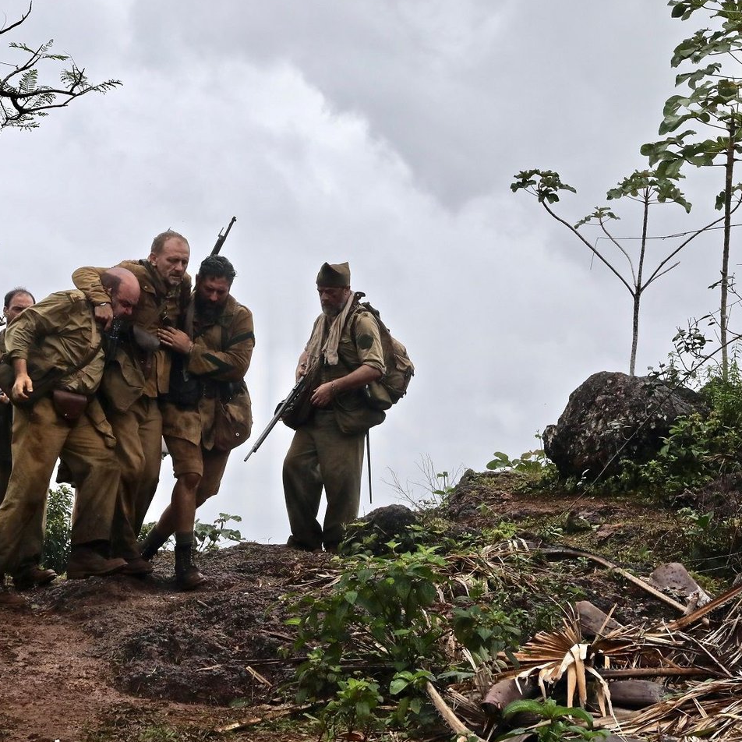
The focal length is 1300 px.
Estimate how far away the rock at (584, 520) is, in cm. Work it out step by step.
Endpoints: (563, 523), (601, 522)
True size ≈ 30.9 cm
Apparent size = √((601 − 563)² + (523 − 522)²) = 38 px
Distance = focal length × true size / apparent size = 1300 × 30.9 / 38 = 1057.1 cm
